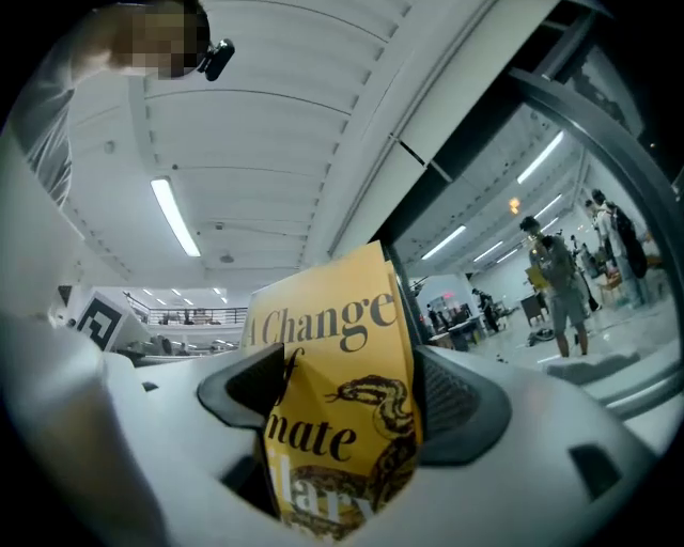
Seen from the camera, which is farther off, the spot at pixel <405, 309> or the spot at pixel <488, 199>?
the spot at pixel <488, 199>
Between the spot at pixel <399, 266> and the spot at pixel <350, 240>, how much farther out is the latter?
32 centimeters
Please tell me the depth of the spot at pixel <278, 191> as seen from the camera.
154 centimeters
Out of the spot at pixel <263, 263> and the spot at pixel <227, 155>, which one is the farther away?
the spot at pixel <263, 263>
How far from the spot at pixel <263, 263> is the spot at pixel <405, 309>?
250 centimeters
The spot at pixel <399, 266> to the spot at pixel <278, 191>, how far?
147 centimeters
